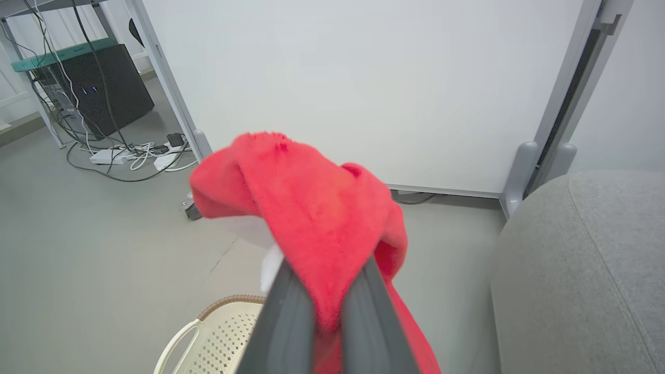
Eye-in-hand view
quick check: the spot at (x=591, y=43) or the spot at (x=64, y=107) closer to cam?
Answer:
the spot at (x=591, y=43)
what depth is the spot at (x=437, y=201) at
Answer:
approximately 79.0 cm
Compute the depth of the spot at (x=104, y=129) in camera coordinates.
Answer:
approximately 150.3 cm
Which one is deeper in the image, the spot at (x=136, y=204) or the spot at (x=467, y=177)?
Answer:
the spot at (x=136, y=204)
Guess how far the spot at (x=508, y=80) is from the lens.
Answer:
approximately 51.0 cm
